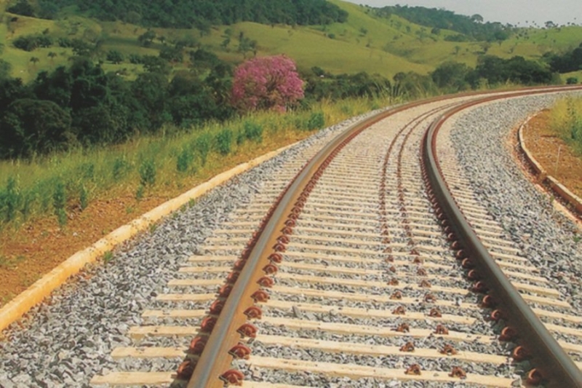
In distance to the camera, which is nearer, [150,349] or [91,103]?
[150,349]

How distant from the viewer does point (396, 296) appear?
550 cm

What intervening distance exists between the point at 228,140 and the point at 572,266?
25.3 feet

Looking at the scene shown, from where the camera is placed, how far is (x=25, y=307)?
17.2 ft

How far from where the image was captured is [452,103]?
27.4 meters

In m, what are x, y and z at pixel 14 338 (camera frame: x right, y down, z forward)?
(-2.03, 1.06, 4.76)

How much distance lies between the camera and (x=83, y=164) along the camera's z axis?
31.3 ft

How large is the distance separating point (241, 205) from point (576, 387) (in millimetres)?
5597

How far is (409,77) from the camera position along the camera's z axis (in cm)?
5297

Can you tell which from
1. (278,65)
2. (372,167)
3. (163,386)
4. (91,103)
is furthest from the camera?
(91,103)

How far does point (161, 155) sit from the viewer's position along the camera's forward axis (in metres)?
11.1

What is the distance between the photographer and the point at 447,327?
4949 millimetres

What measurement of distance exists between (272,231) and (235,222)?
1.09 m

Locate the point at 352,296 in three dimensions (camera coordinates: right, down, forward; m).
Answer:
(0.52, 0.87, 5.45)

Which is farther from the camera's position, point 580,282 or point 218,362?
point 580,282

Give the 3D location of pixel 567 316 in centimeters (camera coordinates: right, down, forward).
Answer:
(235, 104, 550)

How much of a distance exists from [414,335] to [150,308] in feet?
6.73

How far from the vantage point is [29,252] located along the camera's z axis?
6.68 m

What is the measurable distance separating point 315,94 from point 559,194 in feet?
88.0

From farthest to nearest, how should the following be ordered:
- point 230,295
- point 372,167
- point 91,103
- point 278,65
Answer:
1. point 91,103
2. point 278,65
3. point 372,167
4. point 230,295

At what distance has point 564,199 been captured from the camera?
1159cm

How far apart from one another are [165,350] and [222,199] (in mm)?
4897

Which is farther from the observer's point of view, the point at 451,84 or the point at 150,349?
the point at 451,84
